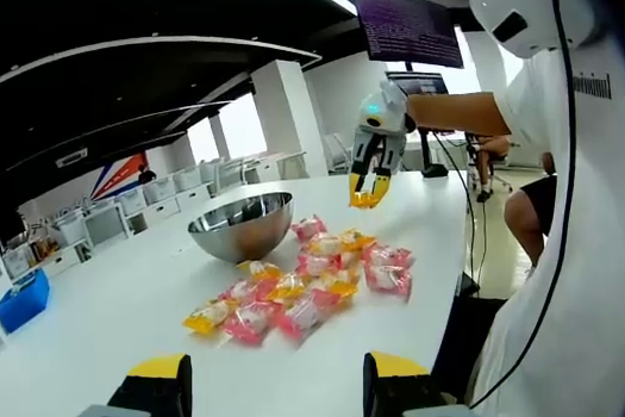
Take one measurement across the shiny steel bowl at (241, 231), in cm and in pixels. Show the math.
Actual size ~ 15.6 cm
Opposite edges: (198, 243), (291, 218)
Size in pixels = sqrt((291 - 198)**2 + (243 - 218)**2) = 96 px
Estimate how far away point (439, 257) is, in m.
0.29
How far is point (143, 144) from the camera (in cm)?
559.5
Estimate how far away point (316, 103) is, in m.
4.79
